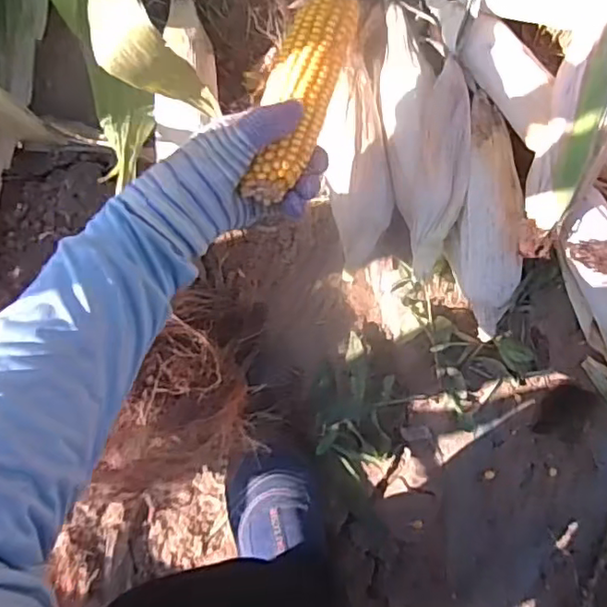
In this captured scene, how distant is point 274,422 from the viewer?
0.622m

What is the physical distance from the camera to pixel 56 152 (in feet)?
2.017

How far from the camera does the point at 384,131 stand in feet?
1.692

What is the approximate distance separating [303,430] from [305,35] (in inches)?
14.89

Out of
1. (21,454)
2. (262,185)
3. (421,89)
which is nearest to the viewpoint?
(21,454)

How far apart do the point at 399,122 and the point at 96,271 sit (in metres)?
0.282

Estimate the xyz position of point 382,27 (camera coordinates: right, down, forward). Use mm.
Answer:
(73, -261, 517)

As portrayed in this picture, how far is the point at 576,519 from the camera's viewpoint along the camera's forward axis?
22.58 inches

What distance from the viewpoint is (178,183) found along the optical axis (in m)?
0.394

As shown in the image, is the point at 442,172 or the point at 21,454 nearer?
the point at 21,454

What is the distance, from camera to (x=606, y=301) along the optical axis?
1.594 feet

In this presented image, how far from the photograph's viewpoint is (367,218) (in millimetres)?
515

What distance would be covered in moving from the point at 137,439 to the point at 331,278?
0.708 ft

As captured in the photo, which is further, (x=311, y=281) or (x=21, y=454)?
(x=311, y=281)

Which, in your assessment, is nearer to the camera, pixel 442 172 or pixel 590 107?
pixel 590 107

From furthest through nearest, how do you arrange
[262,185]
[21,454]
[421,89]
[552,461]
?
[552,461], [421,89], [262,185], [21,454]

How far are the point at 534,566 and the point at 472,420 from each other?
156 millimetres

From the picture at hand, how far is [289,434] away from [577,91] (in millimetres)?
418

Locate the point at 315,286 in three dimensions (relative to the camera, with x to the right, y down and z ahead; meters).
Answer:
(0.016, -0.020, 0.608)

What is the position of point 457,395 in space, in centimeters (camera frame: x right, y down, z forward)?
(15.1, 8.6, 57.3)

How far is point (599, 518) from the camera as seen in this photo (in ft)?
1.857

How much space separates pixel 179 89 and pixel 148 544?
1.566 ft

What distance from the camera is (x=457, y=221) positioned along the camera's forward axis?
1.714 feet
